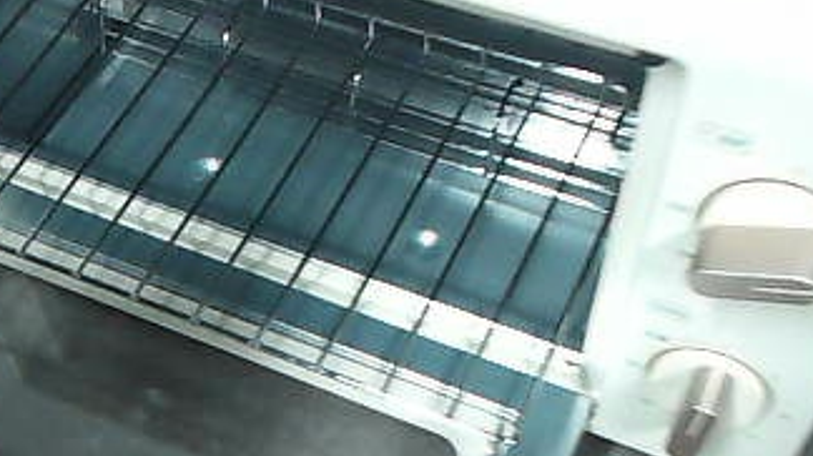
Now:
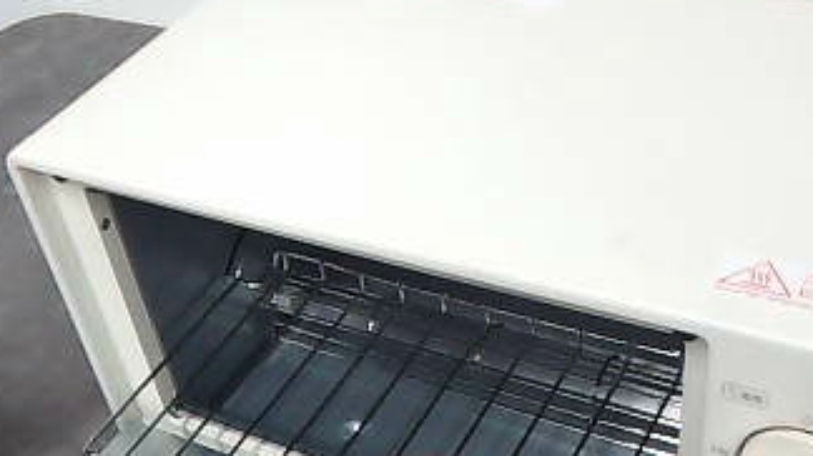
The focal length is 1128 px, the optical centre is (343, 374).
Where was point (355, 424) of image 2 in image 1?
[213, 163]
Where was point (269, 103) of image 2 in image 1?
out of view
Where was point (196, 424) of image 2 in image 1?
[13, 161]
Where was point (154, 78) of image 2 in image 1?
out of view
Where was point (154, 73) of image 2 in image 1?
out of view
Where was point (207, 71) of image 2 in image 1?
out of view
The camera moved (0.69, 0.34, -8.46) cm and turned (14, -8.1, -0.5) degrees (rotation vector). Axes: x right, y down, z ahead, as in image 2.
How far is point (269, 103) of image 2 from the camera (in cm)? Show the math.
In image 1: out of view, so can't triangulate
Depth ≈ 46.7 cm
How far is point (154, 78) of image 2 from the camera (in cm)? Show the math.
In image 1: out of view, so can't triangulate
Depth ≈ 49.8 cm
